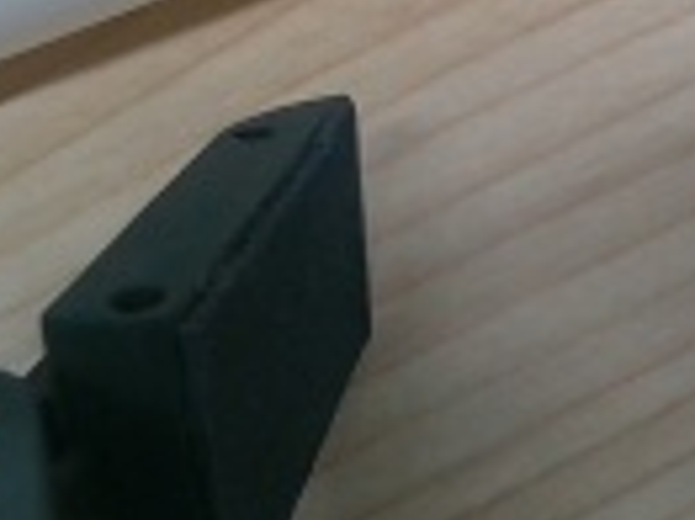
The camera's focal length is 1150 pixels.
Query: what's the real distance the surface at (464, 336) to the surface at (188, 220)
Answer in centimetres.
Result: It comes to 3.5 cm.
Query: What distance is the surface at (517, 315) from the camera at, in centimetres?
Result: About 10.6 cm from the camera.
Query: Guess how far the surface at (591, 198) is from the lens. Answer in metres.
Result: I'd estimate 0.108 m.
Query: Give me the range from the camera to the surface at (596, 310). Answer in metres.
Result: Maybe 0.104 m.
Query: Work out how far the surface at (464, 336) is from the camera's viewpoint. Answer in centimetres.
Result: The camera is 10.6 cm from the surface at (464, 336).
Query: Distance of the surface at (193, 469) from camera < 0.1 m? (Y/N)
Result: Y.
